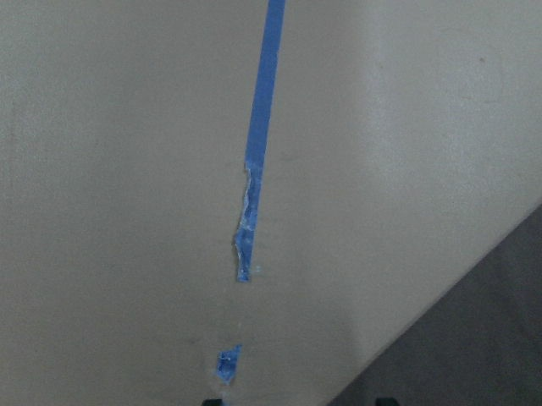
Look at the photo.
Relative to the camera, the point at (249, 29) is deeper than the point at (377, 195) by 30 mm.
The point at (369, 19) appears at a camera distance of 230 mm.
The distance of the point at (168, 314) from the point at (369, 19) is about 196 mm.
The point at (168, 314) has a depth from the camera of 172 mm.
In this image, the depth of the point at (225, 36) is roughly 221 mm.
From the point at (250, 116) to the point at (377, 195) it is 77 mm.
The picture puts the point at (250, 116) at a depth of 206 mm.
